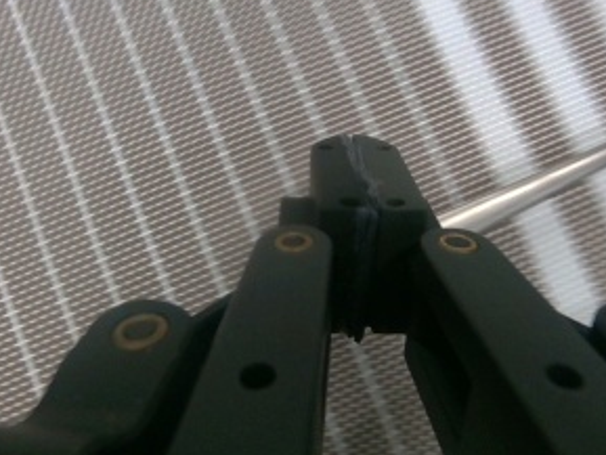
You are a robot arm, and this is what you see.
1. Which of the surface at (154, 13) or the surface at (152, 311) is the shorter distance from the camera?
the surface at (152, 311)
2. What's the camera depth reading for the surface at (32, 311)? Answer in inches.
around 4.6 inches
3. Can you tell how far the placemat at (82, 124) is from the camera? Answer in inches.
around 4.8 inches
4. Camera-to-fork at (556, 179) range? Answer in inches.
around 4.6 inches
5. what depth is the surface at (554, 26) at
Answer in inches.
around 4.7 inches
